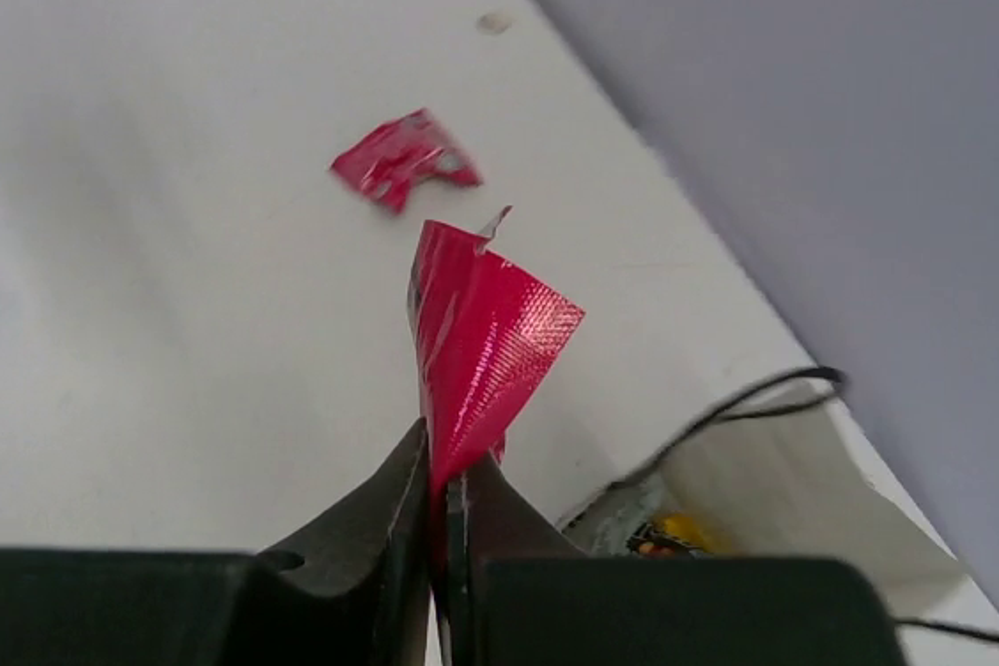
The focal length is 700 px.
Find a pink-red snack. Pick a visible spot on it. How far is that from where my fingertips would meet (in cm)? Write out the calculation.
Where the fingertips would meet: pixel (447, 435), depth ≈ 14.9 cm
Pink-red snack: pixel (408, 151), depth ≈ 54.8 cm
Forward = object depth - fingertip depth = 54.8 - 14.9 = 39.9 cm
Right of the fingertips ≈ -4.8 cm
Down from the fingertips ≈ -18.0 cm
Distance = sqrt(forward^2 + right^2 + down^2) = sqrt(39.9^2 + (-4.8)^2 + (-18.0)^2) = 44.0 cm
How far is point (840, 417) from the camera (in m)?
0.535
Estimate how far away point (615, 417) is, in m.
0.505
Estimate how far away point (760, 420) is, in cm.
31.3
